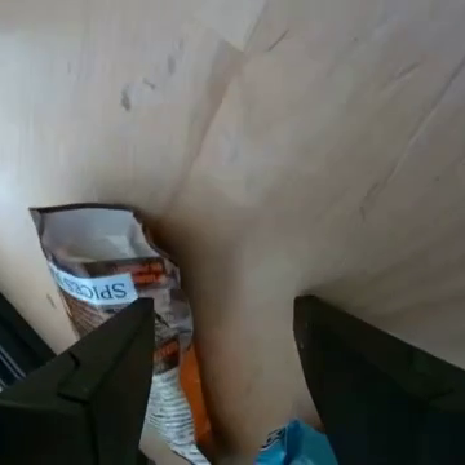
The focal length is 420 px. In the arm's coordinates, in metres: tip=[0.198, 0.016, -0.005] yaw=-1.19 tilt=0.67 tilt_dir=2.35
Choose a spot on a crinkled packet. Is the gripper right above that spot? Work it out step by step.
Crinkled packet: pixel (111, 279)
Going straight down, the gripper lands at: (245, 285)
Gap right in the image ≈ -0.036 m
Gap up in the image ≈ -0.003 m
Image right, in the arm's axes = (cos(yaw), sin(yaw)) = (cos(-1.19), sin(-1.19)) = (0.372, -0.928)
Image up, in the arm's axes = (-sin(yaw), cos(yaw)) = (0.928, 0.372)
Move = gap right × image right + gap up × image up = -0.036 × (0.372, -0.928) + (-0.003) × (0.928, 0.372) = (-0.016, 0.032) m
New position = tip + move = (0.198, 0.016) + (-0.016, 0.032) = (0.182, 0.048) m
Distance to move = √((-0.016)² + 0.032²) = 0.036 m
Lined up (within 0.02 m)? 0.036 ≥ 0.02, so no
